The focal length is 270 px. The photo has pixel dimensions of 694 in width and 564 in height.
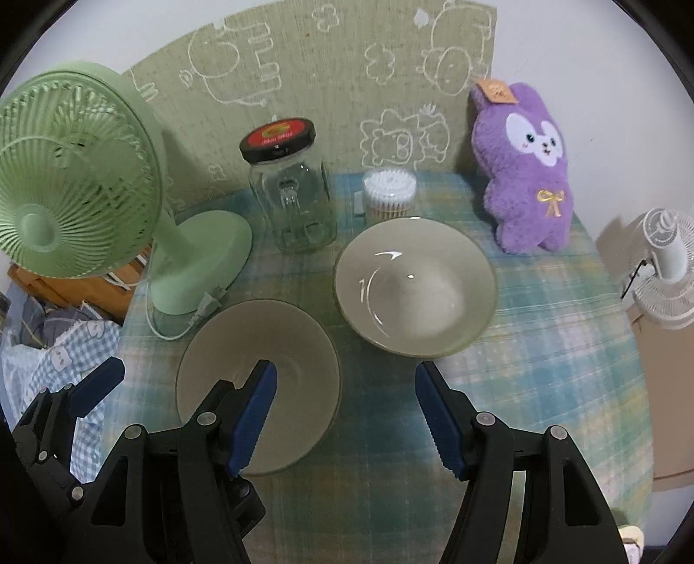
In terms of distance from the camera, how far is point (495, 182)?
0.255 m

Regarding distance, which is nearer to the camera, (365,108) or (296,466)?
(296,466)

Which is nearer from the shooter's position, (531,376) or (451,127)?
(531,376)

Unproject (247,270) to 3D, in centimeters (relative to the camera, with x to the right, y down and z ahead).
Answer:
(-11.7, -3.2, 30.7)

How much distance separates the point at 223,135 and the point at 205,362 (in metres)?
0.299

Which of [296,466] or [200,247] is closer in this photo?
[296,466]

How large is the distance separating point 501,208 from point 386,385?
0.230 metres

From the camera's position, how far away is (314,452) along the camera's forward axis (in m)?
0.197

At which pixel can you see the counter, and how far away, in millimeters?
[542,326], 225 millimeters

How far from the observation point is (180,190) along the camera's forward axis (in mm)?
359

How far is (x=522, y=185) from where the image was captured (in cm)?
22.6

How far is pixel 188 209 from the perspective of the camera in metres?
0.390

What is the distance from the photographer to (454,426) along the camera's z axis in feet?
0.239

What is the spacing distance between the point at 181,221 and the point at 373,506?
472 millimetres

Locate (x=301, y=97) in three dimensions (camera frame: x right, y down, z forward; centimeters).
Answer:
(-5.3, -24.6, 25.9)

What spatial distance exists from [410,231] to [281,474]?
9.39 inches

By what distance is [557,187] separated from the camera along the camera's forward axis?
0.212m

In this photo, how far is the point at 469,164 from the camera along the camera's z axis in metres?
0.337
